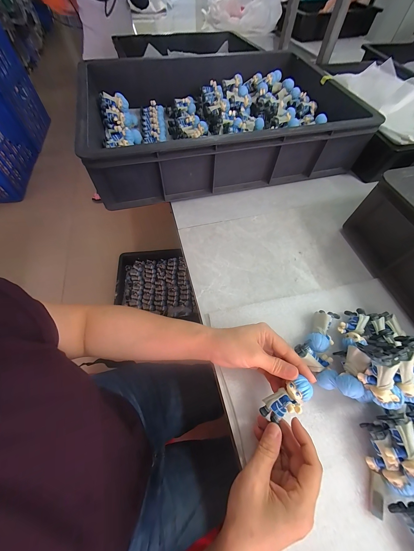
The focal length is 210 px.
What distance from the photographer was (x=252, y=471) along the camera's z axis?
0.20m

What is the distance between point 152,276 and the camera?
116.3cm

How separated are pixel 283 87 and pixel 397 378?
753 mm

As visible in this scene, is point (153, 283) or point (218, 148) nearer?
point (218, 148)

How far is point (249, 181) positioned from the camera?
469 millimetres

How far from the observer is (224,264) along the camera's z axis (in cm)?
37.7

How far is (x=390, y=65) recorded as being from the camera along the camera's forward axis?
66.1 cm

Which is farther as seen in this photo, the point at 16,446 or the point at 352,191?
the point at 352,191

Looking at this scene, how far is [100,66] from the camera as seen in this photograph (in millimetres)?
515

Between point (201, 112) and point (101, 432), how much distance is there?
73.9cm

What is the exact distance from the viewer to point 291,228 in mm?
425

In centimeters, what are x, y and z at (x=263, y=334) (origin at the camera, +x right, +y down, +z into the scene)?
(7.0, 7.3, 25.8)

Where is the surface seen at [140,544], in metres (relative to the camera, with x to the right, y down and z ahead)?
(-0.104, 0.420, 0.324)

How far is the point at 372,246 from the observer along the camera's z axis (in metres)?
0.37

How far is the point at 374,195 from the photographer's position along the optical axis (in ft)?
1.15

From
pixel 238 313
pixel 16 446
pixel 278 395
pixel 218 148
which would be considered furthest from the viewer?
pixel 218 148

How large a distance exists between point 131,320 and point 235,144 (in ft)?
1.14

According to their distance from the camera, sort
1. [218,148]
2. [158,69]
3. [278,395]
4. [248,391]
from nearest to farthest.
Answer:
[278,395], [248,391], [218,148], [158,69]

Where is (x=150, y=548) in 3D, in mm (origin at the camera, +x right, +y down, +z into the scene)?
(-89, 431, 327)

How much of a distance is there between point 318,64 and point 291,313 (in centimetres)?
90.9

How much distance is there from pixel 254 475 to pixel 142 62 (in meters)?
0.83

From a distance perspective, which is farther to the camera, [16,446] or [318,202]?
[318,202]

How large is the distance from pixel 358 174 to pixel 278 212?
276 millimetres
